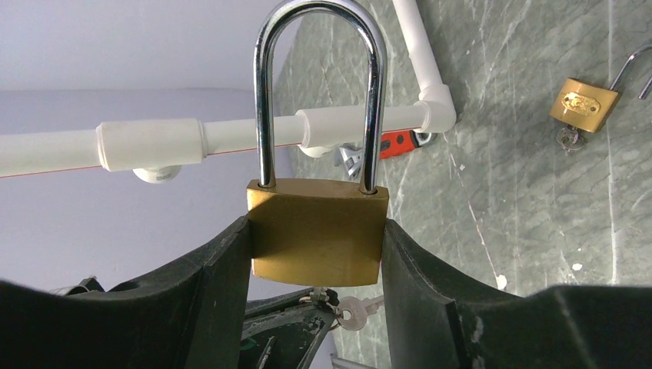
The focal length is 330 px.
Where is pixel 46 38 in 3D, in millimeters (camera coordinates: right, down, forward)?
(-527, -267, 610)

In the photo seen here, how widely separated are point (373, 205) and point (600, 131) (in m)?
0.226

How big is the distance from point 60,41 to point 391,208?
0.688 meters

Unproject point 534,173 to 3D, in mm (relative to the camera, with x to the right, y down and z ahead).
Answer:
(183, -9, 298)

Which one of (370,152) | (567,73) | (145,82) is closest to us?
(370,152)

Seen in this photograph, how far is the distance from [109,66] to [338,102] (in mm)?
516

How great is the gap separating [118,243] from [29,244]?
0.476ft

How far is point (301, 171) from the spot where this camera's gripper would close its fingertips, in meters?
0.669

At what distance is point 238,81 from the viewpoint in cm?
87.8

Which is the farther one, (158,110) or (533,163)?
(158,110)

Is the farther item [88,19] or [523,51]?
[88,19]

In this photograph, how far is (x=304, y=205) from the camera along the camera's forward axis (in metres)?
0.131

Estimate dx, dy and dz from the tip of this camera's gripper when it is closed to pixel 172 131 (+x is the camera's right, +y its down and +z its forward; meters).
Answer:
(-0.104, -0.054, 0.080)

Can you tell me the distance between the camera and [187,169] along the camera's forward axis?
788 mm

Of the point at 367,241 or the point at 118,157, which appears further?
the point at 118,157

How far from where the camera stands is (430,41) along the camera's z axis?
390 mm

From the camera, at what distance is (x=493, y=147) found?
333 millimetres

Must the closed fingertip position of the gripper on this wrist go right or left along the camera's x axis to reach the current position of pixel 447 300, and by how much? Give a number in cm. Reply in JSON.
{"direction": "right", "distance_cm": 2.7}

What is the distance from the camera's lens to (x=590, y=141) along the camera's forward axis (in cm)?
25.6

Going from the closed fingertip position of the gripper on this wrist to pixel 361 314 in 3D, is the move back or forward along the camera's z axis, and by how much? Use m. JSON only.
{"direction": "forward", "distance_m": 0.035}

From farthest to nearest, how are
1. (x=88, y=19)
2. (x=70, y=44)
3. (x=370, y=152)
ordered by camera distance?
(x=70, y=44), (x=88, y=19), (x=370, y=152)

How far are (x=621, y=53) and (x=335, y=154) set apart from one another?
42.7cm

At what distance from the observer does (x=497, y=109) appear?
12.75 inches

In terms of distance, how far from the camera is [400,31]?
0.436 meters

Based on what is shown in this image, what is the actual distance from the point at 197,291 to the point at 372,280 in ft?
0.276

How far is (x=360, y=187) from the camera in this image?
13.5 centimetres

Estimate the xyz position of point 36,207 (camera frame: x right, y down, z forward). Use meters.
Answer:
(-0.582, 0.048, 0.650)
